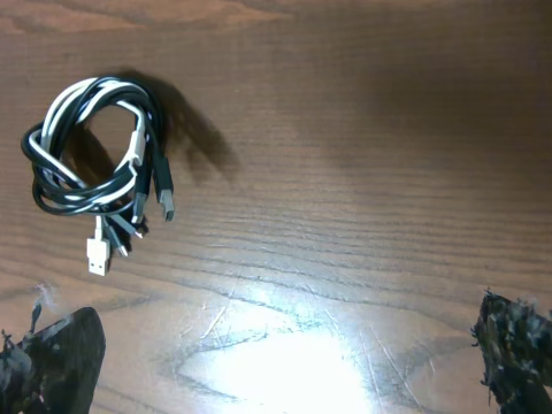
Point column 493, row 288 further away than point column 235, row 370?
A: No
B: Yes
A
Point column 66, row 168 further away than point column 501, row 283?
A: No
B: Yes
B
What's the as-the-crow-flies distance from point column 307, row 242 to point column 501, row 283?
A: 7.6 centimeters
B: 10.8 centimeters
B
